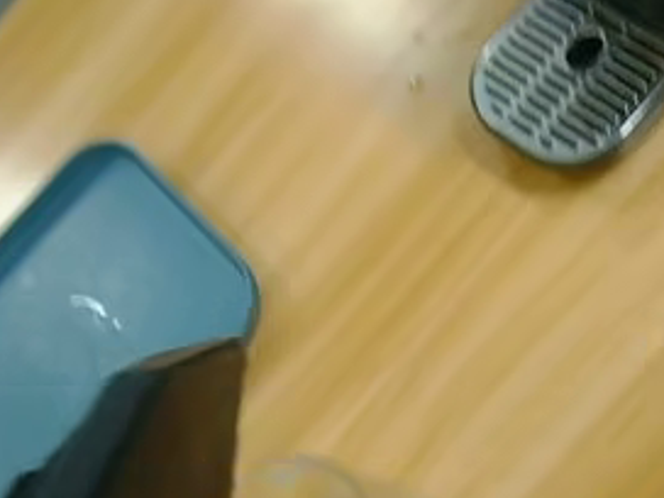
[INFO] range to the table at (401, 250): 36.6 cm
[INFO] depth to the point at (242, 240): 41.0 cm
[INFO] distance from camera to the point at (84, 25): 52.4 cm
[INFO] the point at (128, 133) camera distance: 47.5 cm
